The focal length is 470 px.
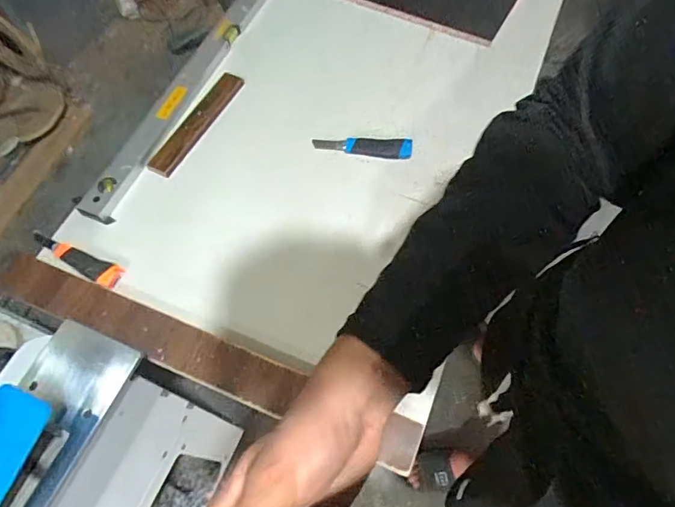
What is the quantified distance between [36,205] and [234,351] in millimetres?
1184

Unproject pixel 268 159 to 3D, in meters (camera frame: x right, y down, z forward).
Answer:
(-0.129, -0.176, 0.872)

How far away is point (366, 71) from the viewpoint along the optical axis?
1157 mm

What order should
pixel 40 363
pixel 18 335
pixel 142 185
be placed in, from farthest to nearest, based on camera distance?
pixel 18 335, pixel 142 185, pixel 40 363

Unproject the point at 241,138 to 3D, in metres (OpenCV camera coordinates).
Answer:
(-0.181, -0.216, 0.882)

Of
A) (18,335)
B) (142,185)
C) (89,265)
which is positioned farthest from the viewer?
(18,335)

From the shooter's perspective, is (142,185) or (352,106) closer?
(142,185)

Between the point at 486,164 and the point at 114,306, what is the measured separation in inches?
23.88

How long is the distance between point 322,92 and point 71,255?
0.76m

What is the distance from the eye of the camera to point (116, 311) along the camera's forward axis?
0.72m

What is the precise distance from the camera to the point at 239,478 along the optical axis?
0.26m

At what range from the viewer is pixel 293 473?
235 millimetres

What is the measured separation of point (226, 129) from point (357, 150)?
246 millimetres

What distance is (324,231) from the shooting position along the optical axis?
0.83 m

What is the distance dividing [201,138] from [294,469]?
2.392 feet

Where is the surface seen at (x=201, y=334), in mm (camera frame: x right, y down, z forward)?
(-206, 123, 707)

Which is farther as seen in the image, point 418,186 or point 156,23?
point 156,23

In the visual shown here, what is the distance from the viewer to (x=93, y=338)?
0.67 meters

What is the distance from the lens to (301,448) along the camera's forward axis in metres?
0.24

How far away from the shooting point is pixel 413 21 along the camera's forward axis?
3.247 feet

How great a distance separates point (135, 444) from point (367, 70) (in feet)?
3.16

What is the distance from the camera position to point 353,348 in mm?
294

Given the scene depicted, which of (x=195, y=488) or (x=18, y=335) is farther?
(x=195, y=488)
